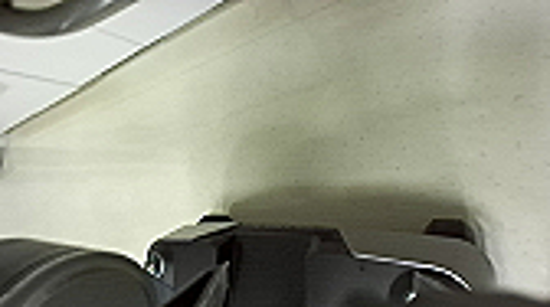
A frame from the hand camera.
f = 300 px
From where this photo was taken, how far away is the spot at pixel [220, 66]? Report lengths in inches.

37.2in

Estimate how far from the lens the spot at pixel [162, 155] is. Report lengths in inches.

43.0in

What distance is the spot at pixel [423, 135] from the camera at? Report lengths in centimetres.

63.1cm

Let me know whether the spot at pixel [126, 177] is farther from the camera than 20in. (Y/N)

Y

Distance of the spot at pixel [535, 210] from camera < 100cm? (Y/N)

Y

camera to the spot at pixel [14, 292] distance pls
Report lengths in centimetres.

20.8cm

